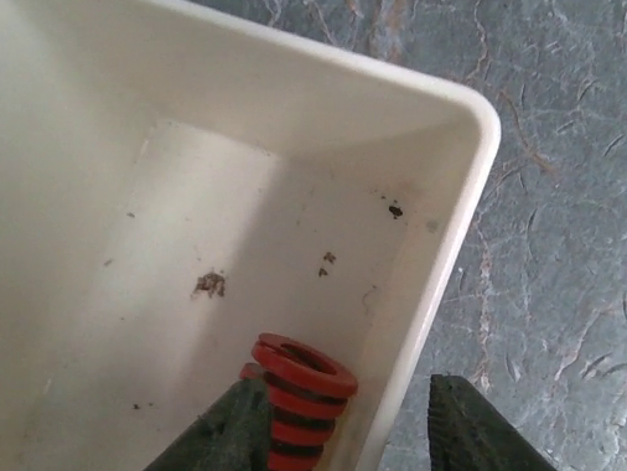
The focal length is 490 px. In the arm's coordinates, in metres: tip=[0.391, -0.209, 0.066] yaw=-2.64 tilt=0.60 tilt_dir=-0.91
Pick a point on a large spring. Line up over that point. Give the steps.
Large spring: pixel (301, 418)
Where the gripper would land: (375, 392)
Gap right in the picture: about -0.015 m
Gap up in the picture: about -0.002 m
Picture right, in the arm's axes = (cos(yaw), sin(yaw)) = (cos(-2.64), sin(-2.64)) = (-0.877, -0.481)
Picture up, in the arm's axes = (-sin(yaw), cos(yaw)) = (0.481, -0.877)
Move = gap right * picture right + gap up * picture up = -0.015 * (-0.877, -0.481) + (-0.002) * (0.481, -0.877) = (0.012, 0.009) m
Goal = tip + move = (0.391, -0.209) + (0.012, 0.009) = (0.403, -0.200) m
Distance to move = sqrt(0.012^2 + 0.009^2) = 0.015 m
Lined up already (within 0.02 m)? 0.015 < 0.02, so yes
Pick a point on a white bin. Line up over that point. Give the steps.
White bin: pixel (444, 115)
Where the gripper would land: (375, 392)
Gap right in the picture: about 0.018 m
Gap up in the picture: about 0.058 m
Picture right, in the arm's axes = (cos(yaw), sin(yaw)) = (cos(-2.64), sin(-2.64)) = (-0.877, -0.481)
Picture up, in the arm's axes = (-sin(yaw), cos(yaw)) = (0.481, -0.877)
Move = gap right * picture right + gap up * picture up = 0.018 * (-0.877, -0.481) + 0.058 * (0.481, -0.877) = (0.012, -0.060) m
Goal = tip + move = (0.391, -0.209) + (0.012, -0.060) = (0.403, -0.269) m
Distance to move = sqrt(0.012^2 + (-0.060)^2) = 0.061 m
Lined up already (within 0.02 m)? 0.061 >= 0.02, so no
